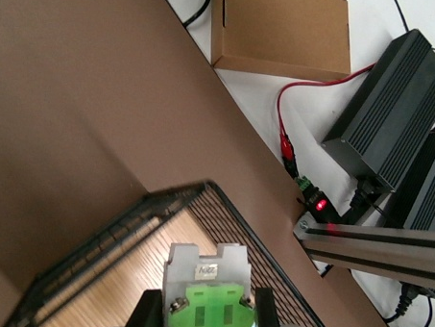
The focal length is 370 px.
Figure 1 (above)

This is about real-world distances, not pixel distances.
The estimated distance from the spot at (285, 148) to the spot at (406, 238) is 0.210 metres.
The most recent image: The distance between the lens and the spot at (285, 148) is 0.519 metres.
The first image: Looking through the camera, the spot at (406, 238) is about 0.355 metres away.
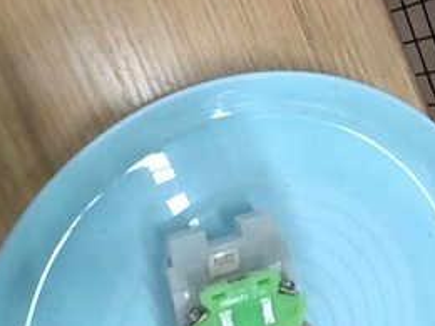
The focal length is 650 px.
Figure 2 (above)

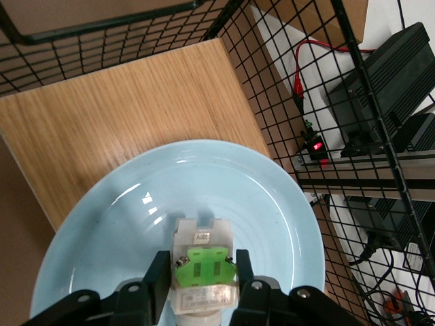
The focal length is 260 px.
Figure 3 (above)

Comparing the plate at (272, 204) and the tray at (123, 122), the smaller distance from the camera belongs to the tray.
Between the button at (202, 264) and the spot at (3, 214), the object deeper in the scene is the spot at (3, 214).
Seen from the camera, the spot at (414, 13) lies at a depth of 0.572 metres.
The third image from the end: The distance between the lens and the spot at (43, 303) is 0.278 metres.
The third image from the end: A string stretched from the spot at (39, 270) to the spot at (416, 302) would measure 0.551 metres.
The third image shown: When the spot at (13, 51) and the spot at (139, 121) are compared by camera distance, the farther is the spot at (13, 51).
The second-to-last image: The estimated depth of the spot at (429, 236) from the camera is 0.240 metres.
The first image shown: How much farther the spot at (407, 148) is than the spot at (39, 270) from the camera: 0.122 metres.
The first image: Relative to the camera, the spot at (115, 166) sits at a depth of 0.455 metres.
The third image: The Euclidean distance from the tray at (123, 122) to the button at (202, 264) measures 0.101 metres.
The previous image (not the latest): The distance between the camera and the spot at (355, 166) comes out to 0.230 metres.
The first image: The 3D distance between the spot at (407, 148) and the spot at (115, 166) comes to 0.414 metres.
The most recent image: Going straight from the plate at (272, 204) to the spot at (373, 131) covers 0.309 metres.
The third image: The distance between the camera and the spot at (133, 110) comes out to 0.172 metres.
